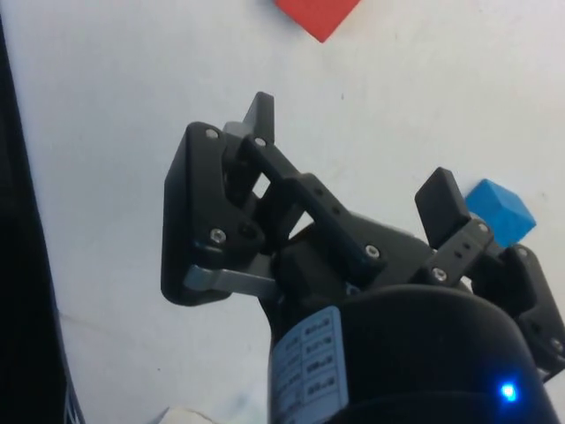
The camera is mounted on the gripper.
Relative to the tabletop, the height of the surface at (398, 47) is 0.0cm.
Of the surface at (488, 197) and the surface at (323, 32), the surface at (488, 197) is lower.
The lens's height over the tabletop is 46.3cm.
